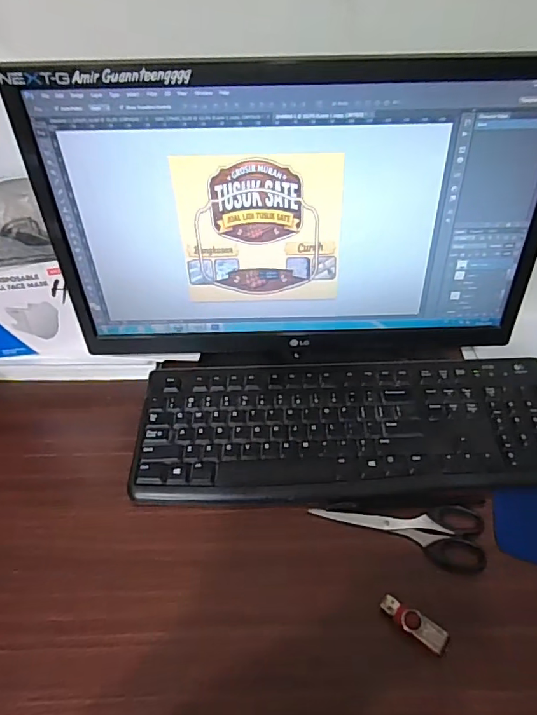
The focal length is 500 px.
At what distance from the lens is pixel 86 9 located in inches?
16.67

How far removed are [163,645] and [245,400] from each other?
0.747 ft

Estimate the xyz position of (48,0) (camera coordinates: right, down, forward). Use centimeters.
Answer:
(-19.1, -31.0, 42.0)

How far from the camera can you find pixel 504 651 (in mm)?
384

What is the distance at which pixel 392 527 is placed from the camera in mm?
456

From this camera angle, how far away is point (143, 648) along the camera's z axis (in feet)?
1.328

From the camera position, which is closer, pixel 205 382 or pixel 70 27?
pixel 70 27

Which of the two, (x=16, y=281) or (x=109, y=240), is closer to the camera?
(x=109, y=240)

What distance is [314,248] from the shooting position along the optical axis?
0.444 metres

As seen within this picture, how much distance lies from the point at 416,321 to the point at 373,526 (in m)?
0.202

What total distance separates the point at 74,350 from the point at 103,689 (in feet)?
1.061

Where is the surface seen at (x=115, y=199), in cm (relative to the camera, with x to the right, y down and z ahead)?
(-13.3, -13.8, 42.9)

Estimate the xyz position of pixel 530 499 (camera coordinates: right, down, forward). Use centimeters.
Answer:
(24.4, 13.2, 46.0)

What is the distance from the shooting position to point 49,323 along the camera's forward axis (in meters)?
0.543

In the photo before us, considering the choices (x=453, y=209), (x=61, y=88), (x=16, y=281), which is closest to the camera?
(x=61, y=88)

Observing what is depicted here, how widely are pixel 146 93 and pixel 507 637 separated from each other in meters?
0.494

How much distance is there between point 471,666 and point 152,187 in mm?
460

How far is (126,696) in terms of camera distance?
382 mm

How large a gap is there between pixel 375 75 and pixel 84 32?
10.65 inches

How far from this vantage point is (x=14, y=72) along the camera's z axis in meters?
0.353

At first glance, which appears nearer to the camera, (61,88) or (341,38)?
(61,88)

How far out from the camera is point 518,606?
39.9 cm

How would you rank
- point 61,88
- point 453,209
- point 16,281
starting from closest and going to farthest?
1. point 61,88
2. point 453,209
3. point 16,281
